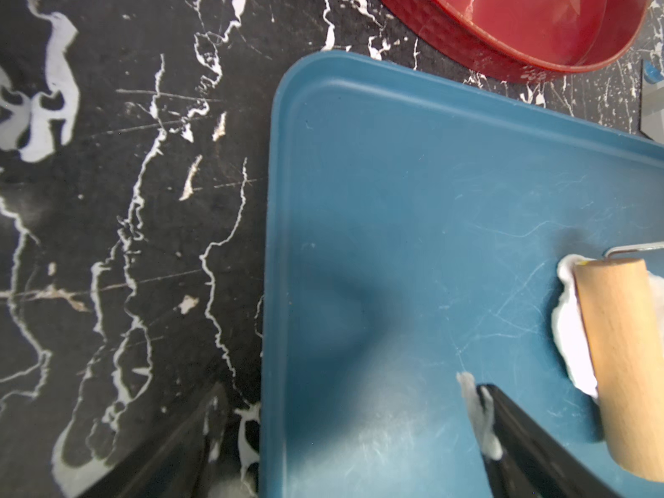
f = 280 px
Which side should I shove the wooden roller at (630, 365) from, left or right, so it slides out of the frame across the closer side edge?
Left.
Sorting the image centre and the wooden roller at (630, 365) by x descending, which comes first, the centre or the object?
The object.
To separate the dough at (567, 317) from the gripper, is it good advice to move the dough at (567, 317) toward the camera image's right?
Yes.
